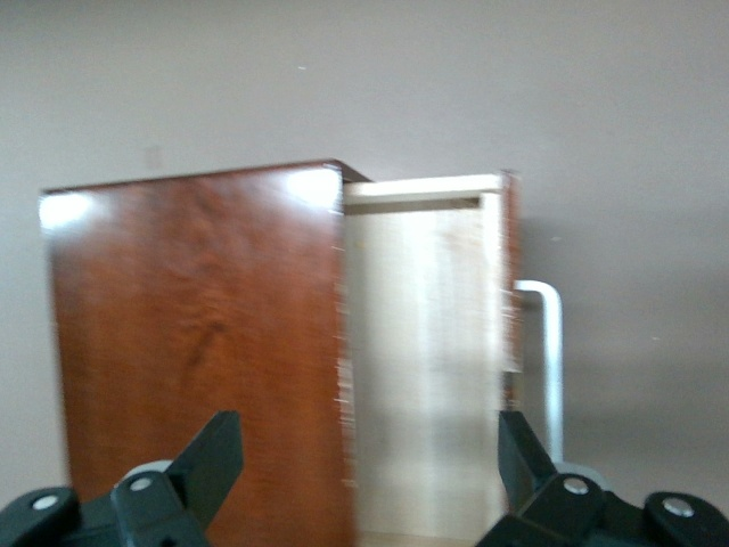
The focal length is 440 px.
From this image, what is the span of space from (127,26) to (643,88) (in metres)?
0.62

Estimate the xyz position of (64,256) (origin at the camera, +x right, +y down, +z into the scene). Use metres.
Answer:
(-0.253, -0.018, 0.364)

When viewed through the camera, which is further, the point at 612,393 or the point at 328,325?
the point at 612,393

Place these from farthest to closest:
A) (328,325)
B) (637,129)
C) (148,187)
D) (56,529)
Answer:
(637,129) → (148,187) → (328,325) → (56,529)

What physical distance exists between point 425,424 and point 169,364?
0.21 meters

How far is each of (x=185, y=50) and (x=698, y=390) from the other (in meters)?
0.71

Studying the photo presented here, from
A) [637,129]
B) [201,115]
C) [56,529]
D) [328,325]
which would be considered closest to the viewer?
[56,529]

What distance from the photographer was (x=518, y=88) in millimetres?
468

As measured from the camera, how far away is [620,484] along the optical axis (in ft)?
1.55

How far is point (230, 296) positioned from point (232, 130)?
0.30m

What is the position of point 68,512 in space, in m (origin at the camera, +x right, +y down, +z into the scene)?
(-0.069, 0.054, 0.101)

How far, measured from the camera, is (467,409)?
1.149 ft

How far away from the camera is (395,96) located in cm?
49.8

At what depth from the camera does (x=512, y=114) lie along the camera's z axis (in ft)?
1.54

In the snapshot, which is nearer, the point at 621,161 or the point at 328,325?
the point at 328,325

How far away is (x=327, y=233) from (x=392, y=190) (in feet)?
0.20

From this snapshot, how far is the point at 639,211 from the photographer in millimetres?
449

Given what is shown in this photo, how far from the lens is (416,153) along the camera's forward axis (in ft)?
1.63

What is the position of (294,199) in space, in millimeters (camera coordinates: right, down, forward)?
(-52, -56, 313)

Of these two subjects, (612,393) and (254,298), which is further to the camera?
(612,393)

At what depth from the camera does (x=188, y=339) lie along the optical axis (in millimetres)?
340

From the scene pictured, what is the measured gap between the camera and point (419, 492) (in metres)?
0.37

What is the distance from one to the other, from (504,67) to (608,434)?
1.344ft
